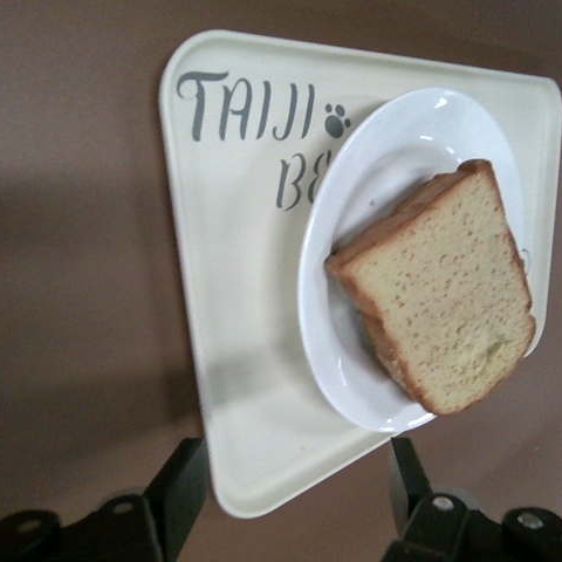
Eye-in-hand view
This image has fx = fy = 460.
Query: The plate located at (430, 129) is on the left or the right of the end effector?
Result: Right.
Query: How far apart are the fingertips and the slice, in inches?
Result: 5.6 inches.
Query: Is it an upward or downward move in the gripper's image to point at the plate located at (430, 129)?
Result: Up.
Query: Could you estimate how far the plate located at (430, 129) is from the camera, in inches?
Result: 11.4 inches.
